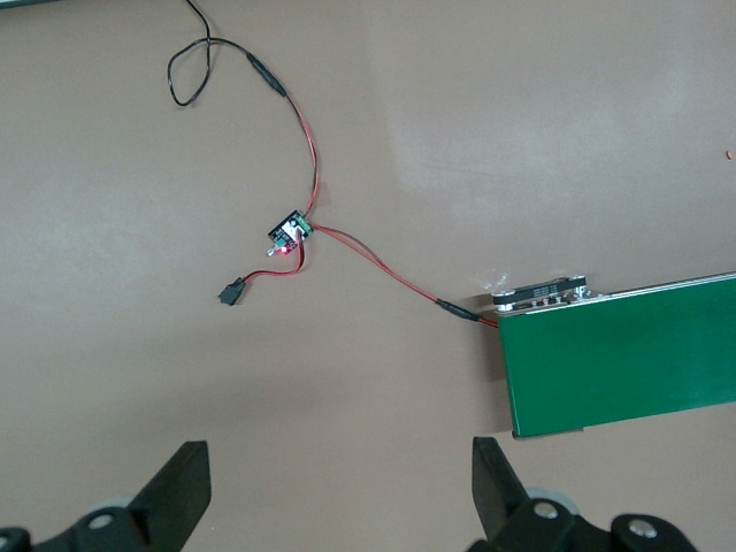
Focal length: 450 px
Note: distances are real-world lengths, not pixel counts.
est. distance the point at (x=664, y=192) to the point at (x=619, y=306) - 17.9 centimetres
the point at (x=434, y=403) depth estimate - 59.7 centimetres
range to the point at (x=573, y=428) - 52.5 centimetres
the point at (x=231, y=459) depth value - 60.5 centimetres
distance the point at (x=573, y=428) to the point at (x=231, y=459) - 44.2 centimetres
